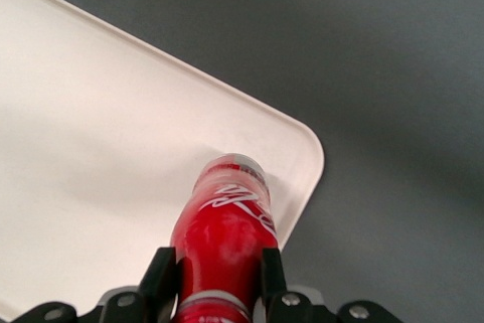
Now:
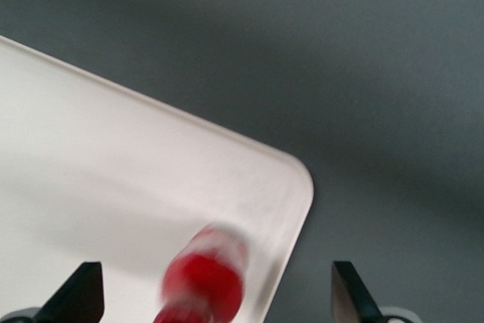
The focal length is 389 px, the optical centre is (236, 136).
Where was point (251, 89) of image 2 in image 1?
[267, 49]
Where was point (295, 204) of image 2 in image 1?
[303, 174]
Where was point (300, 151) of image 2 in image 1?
[314, 119]
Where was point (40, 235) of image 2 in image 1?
[35, 186]
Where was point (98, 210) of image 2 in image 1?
[96, 164]
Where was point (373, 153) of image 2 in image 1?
[390, 128]
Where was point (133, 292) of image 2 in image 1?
[128, 251]
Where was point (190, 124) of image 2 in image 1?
[200, 81]
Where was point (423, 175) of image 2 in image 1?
[439, 155]
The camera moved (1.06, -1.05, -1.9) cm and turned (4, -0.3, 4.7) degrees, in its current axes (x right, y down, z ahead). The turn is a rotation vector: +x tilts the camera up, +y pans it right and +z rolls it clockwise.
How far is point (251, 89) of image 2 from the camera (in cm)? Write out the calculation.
Same point in image 1: (267, 49)
Lens distortion: small
Corrected for the turn = (267, 49) rotated by (-4, 0.3, -4.7) degrees = (263, 75)
Shift in y = 75 - 89 = -14 px
Pixels from centre = 75 - 136 = -61 px
Depth = (focal length * move down - pixels from centre * move ahead) / shift = (389 * (-1.05) - (-61) * (-1.9)) / (-14) = (-408.45 - 115.9) / (-14) = -524.35 / (-14) = 37.5 cm
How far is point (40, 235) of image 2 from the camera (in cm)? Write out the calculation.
Same point in image 1: (35, 186)
Lens distortion: small
Corrected for the turn = (35, 186) rotated by (-4, 0.3, -4.7) degrees = (41, 230)
Shift in y = 230 - 235 = -5 px, too small to triangulate
Depth by eye ~ 36.6 cm
